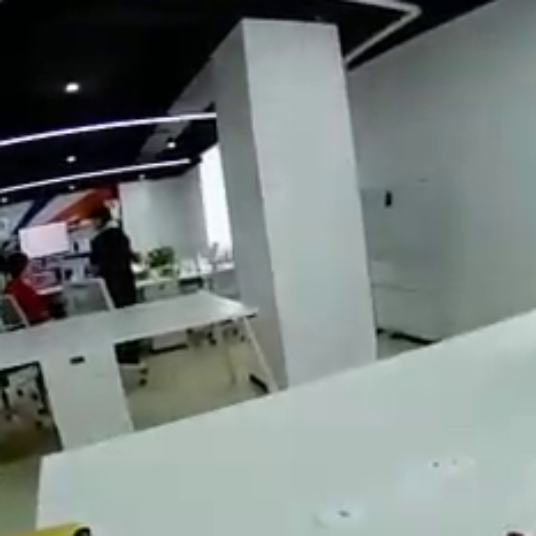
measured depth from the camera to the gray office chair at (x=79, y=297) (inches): 145.5
